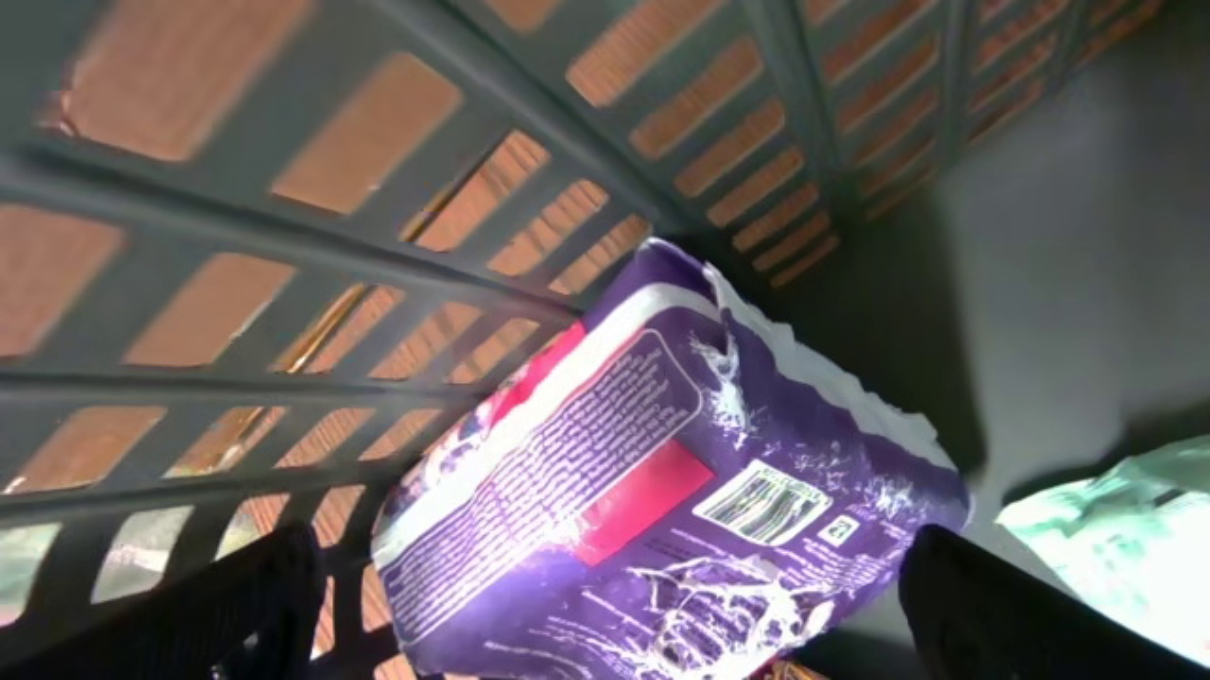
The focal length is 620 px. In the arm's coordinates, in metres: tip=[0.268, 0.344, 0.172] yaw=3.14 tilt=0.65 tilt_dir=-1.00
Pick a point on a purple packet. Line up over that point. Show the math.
Purple packet: pixel (643, 492)
Going straight down, the gripper lands at: (680, 510)
Gap right in the picture ≈ -0.007 m
Gap up in the picture ≈ 0.004 m
Picture right, in the arm's axes = (cos(yaw), sin(yaw)) = (cos(3.14), sin(3.14)) = (-1.000, 0.002)
Picture up, in the arm's axes = (-sin(yaw), cos(yaw)) = (-0.002, -1.000)
Move = gap right * picture right + gap up * picture up = -0.007 * (-1.000, 0.002) + 0.004 * (-0.002, -1.000) = (0.007, -0.004) m
Goal = tip + move = (0.268, 0.344) + (0.007, -0.004) = (0.275, 0.340) m
Length of the move = sqrt(0.007^2 + (-0.004)^2) = 0.008 m
Lined up to begin with (within 0.02 m)? 0.008 < 0.02, so yes
